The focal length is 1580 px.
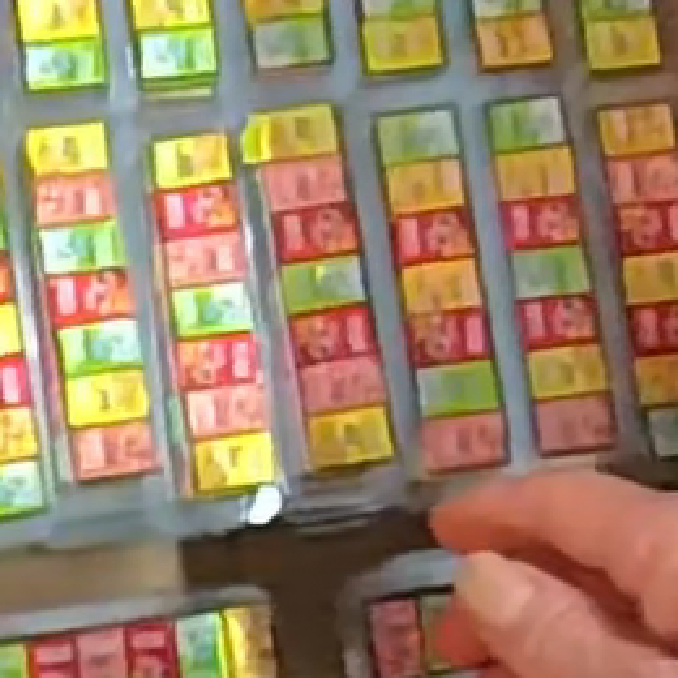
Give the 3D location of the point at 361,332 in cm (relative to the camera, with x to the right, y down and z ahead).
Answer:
(0.7, -0.2, 52.5)

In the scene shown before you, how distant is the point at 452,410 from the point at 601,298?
0.211 ft

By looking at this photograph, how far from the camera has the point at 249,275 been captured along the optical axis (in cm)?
53.0

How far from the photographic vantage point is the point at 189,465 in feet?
1.729

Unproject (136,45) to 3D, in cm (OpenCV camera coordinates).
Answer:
(-7.0, -10.1, 53.9)

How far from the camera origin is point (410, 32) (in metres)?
0.539

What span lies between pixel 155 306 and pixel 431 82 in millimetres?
122

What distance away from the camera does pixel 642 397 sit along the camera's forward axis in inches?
21.26

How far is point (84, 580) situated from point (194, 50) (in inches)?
8.15

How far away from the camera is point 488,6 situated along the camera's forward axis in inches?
21.33

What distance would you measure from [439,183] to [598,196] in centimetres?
5.8

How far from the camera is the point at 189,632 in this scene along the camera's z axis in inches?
22.11

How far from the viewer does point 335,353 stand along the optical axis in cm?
52.3

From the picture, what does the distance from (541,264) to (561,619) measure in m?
0.232

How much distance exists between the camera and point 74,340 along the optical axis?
525 mm

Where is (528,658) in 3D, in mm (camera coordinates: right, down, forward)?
(37, 63, 318)

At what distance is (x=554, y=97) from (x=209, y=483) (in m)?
0.175

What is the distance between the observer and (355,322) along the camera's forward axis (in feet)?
1.721
